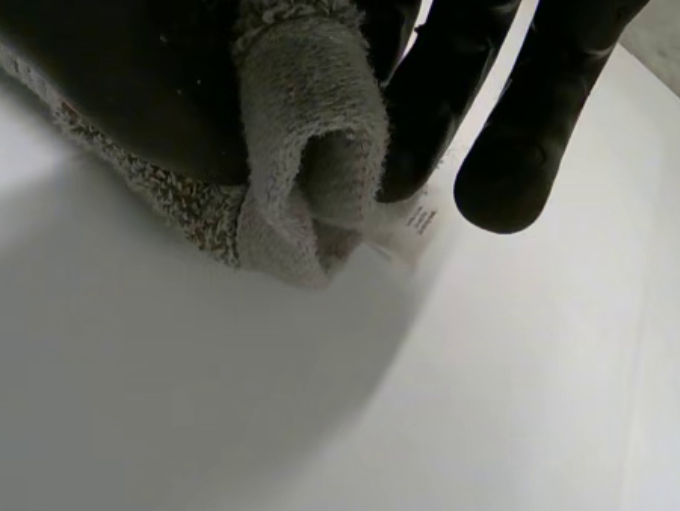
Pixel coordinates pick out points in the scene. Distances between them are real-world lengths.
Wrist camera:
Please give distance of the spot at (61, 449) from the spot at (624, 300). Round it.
A string stretched from the spot at (61, 449) to the spot at (624, 300) would measure 23 cm.
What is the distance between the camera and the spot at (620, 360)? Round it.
From the lens, the spot at (620, 360) is about 23 cm away.
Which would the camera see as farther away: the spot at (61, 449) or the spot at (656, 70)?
Comparing the spot at (656, 70) and the spot at (61, 449), the more distant object is the spot at (656, 70).
